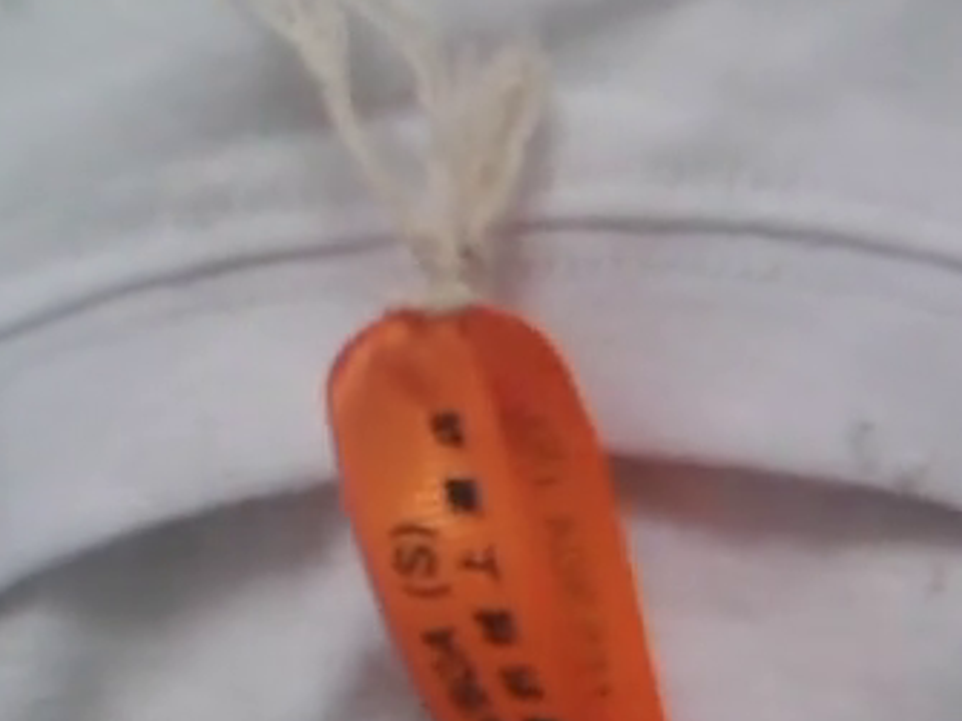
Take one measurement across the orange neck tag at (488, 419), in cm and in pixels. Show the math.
True size ~ 1.7 cm
Edge pixels: (338, 453), (579, 399)
Size in the image = sqrt((579 - 338)**2 + (453 - 399)**2) = 247 px
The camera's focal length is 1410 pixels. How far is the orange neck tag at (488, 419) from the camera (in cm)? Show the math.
Distance = focal length * true size / size in the image = 1410 * 1.7 / 247 = 9.7 cm
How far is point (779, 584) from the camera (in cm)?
11.2
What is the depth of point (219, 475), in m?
0.109
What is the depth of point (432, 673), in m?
0.102
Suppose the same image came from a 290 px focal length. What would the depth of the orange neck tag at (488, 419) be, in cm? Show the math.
Distance = focal length * true size / size in the image = 290 * 1.7 / 247 = 2.0 cm
